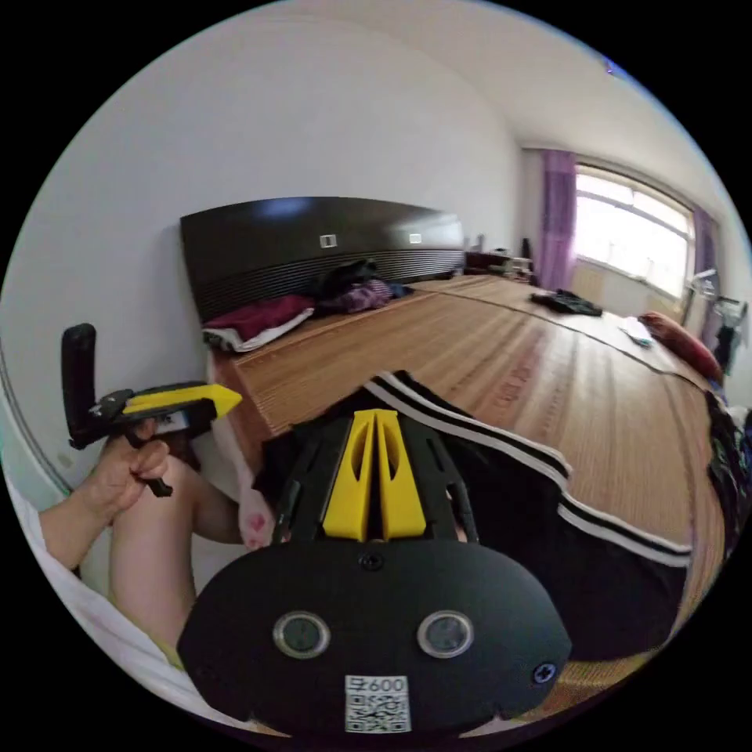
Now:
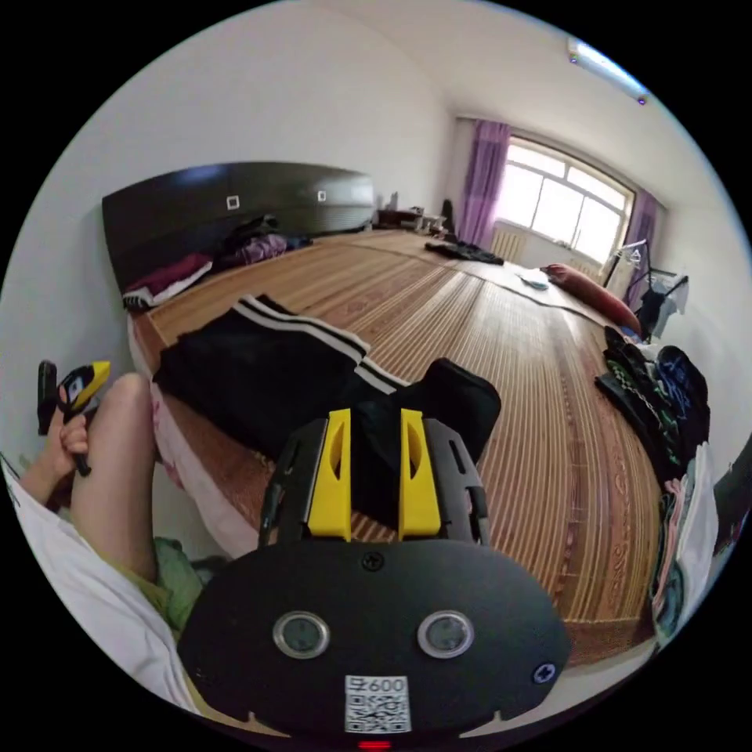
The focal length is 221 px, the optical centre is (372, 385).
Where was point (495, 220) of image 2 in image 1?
[575, 258]
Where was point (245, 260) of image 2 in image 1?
[348, 308]
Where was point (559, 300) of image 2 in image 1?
[666, 361]
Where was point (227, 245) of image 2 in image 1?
[326, 289]
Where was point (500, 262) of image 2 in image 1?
[600, 313]
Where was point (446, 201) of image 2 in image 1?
[525, 239]
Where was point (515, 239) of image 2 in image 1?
[596, 278]
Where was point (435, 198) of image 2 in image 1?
[513, 236]
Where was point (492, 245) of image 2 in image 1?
[574, 286]
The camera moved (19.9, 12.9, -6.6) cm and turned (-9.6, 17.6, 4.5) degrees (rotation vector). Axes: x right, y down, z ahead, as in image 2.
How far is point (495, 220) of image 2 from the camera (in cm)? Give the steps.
In image 1: (575, 258)
Lens distortion: too large to triangulate
Depth: about 305.7 cm
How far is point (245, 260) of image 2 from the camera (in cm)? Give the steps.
In image 1: (348, 308)
Lens distortion: too large to triangulate
Depth: about 83.8 cm
